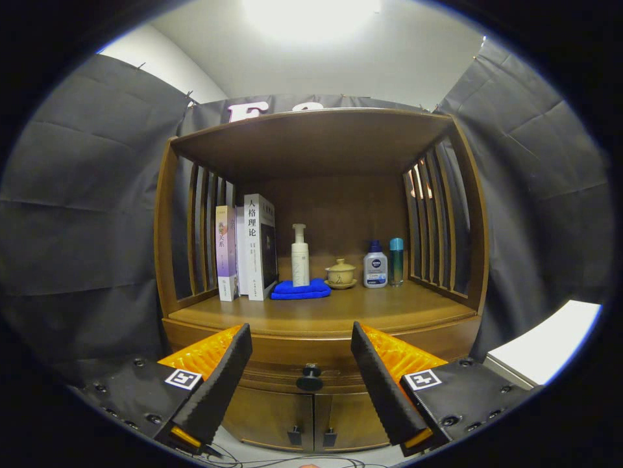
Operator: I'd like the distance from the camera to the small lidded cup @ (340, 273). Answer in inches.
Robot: 20.3 inches
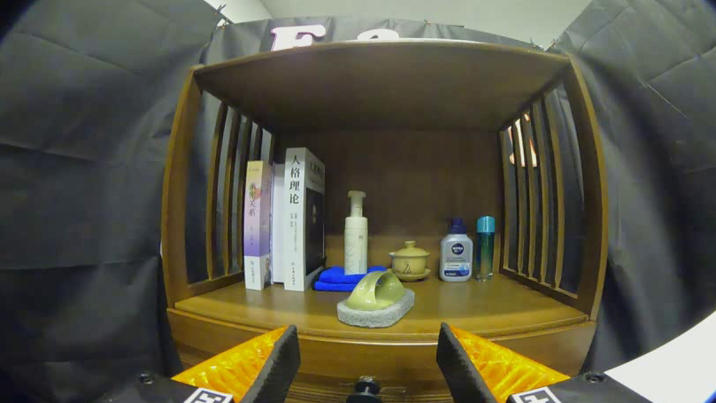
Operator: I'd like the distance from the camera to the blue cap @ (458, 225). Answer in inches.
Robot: 20.6 inches
